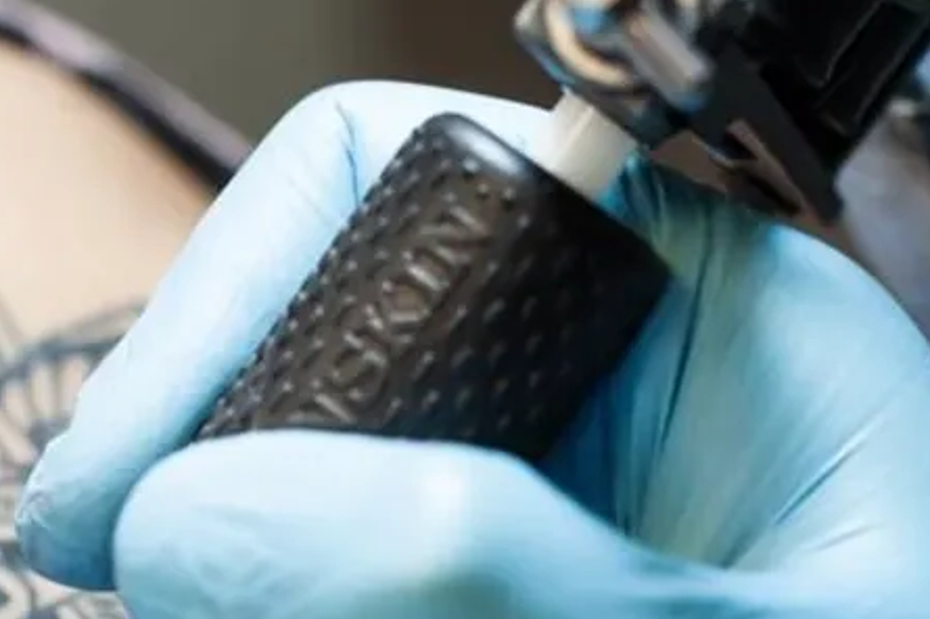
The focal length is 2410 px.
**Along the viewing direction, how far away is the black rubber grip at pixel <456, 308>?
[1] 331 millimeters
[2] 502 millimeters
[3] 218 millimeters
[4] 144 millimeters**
3

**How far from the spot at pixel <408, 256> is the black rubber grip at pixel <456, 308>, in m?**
0.007 meters

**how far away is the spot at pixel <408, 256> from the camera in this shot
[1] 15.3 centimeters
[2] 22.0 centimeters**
2

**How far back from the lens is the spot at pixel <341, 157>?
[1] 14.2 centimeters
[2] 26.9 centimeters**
2

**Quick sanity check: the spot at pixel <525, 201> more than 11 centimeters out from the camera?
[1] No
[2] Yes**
2

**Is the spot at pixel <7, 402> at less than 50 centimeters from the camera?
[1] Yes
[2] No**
1

